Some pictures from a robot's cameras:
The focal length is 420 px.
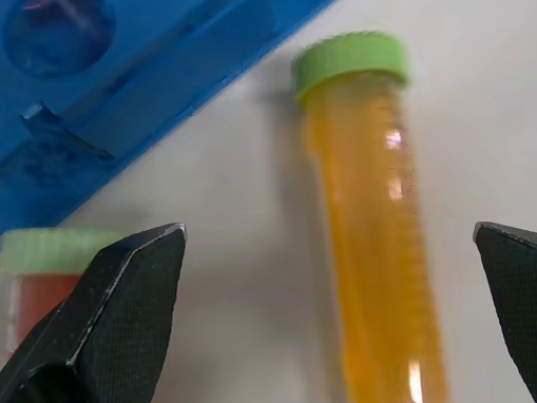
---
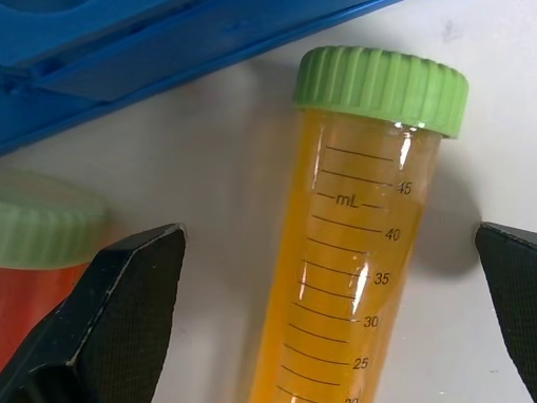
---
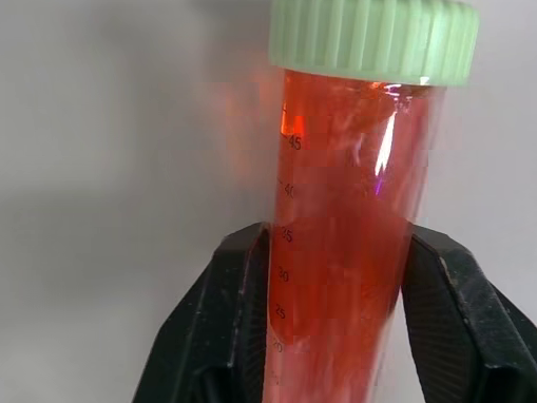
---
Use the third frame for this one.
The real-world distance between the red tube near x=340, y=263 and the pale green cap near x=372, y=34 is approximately 4.3 centimetres.
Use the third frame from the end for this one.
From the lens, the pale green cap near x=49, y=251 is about 11.4 centimetres away.
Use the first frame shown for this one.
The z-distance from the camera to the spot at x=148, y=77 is 12.7 centimetres.
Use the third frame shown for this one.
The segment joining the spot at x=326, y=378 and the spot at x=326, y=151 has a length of 5.6 centimetres.
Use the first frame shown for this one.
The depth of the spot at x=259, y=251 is 13.9 centimetres.
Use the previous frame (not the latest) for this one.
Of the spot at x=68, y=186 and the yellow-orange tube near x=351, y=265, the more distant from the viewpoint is the spot at x=68, y=186.
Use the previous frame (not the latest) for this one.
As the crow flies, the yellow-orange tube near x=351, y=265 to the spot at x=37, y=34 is 6.7 centimetres.
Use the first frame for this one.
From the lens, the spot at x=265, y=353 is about 13.2 centimetres away.
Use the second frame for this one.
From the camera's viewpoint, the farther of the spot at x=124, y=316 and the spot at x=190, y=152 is the spot at x=190, y=152.
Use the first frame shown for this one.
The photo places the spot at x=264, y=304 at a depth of 13.5 centimetres.
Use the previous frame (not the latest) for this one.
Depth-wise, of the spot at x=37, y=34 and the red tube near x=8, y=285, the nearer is the spot at x=37, y=34.
